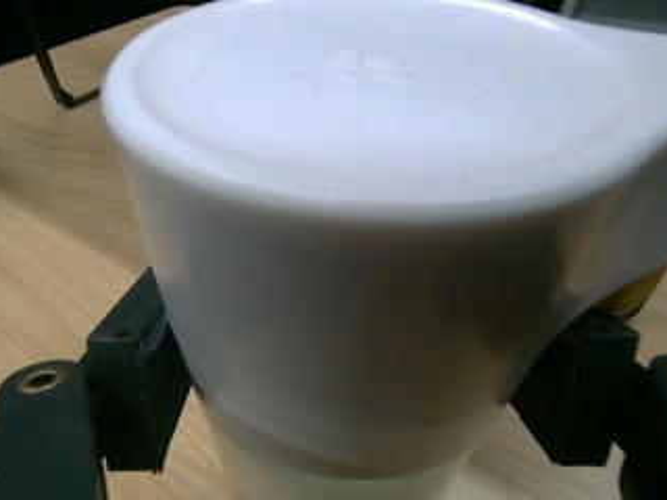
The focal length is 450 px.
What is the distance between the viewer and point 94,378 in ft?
0.22

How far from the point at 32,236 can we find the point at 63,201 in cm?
3.5

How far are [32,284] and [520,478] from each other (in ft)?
0.79

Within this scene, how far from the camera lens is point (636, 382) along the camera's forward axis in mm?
71

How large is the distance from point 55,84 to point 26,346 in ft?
0.94

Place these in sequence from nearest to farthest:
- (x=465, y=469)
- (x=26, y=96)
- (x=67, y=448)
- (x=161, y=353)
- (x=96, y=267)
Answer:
(x=67, y=448) → (x=161, y=353) → (x=465, y=469) → (x=96, y=267) → (x=26, y=96)

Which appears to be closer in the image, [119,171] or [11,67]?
[119,171]

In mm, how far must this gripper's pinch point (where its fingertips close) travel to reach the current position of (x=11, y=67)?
516

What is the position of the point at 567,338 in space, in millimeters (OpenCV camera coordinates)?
(36, 14, 72)

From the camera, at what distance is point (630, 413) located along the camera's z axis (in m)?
0.07

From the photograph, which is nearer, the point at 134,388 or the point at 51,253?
the point at 134,388

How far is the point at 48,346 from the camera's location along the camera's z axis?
0.651 ft

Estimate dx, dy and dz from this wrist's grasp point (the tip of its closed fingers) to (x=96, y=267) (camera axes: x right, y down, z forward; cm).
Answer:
(-12.9, 0.3, 12.5)

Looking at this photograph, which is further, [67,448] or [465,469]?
[465,469]

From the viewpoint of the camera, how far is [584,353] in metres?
0.07

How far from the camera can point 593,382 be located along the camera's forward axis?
0.07 metres

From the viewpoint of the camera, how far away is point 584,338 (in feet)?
0.23

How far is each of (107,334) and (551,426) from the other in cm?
7.2

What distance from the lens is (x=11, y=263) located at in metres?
0.24

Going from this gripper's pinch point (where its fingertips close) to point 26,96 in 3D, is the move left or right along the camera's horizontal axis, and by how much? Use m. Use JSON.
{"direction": "left", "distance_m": 0.286}

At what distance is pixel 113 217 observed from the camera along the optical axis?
0.27 metres

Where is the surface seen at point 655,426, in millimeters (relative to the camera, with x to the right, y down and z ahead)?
(43, 24, 65)

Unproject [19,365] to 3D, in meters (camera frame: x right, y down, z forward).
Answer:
(-0.140, 0.052, 0.191)

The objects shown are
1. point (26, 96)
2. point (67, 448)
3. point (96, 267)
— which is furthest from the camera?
point (26, 96)

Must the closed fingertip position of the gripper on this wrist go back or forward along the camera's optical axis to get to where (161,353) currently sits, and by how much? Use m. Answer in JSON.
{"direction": "back", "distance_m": 0.042}

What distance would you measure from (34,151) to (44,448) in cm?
35.1
